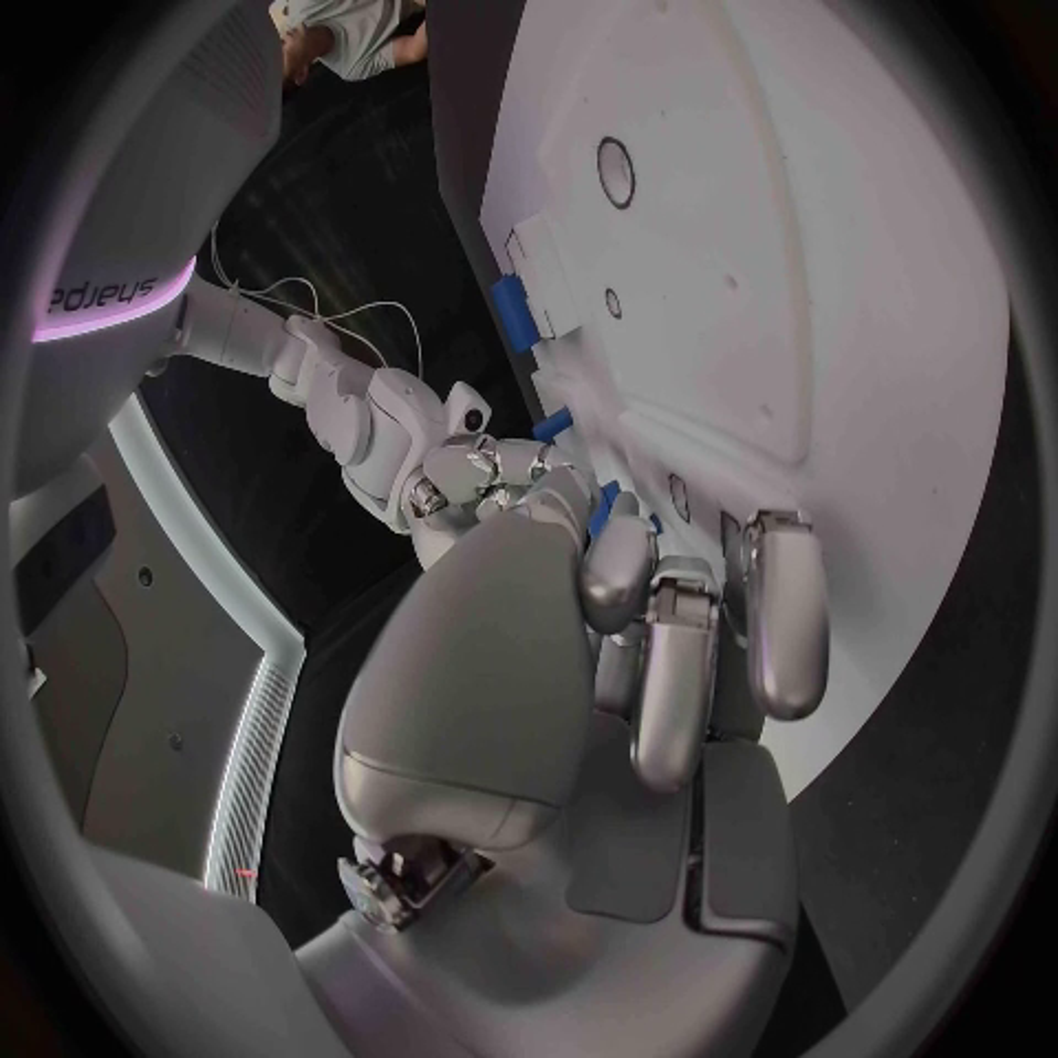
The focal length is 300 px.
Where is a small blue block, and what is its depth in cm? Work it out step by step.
Location: (508, 296)
Opposite edges: (503, 276), (526, 350)
Span in the image = √((526 - 503)² + (350 - 276)²) = 77 px
Actual span ≈ 6.0 cm
Distance from the camera = focal length × actual span / span in the image = 300 × 6.0 / 77 = 23.4 cm
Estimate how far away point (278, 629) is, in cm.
148.8
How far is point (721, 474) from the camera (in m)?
0.105
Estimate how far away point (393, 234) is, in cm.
50.2
